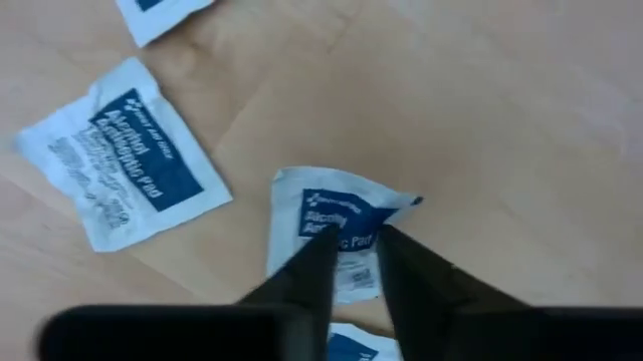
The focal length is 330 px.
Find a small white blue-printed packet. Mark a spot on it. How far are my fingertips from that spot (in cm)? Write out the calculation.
Where the fingertips would meet: at (354, 237), depth ~ 10.9 cm
Small white blue-printed packet: at (113, 148), depth ~ 10.0 cm
Forward = object depth - fingertip depth = 10.0 - 10.9 = -0.9 cm
Right of the fingertips ~ -7.5 cm
Down from the fingertips ~ -2.9 cm
Straight-line distance = sqrt(forward**2 + right**2 + down**2) = sqrt((-0.9)**2 + (-7.5)**2 + (-2.9)**2) = 8.1 cm
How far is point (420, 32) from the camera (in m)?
0.089
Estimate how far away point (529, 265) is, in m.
0.112
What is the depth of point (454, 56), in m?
0.091
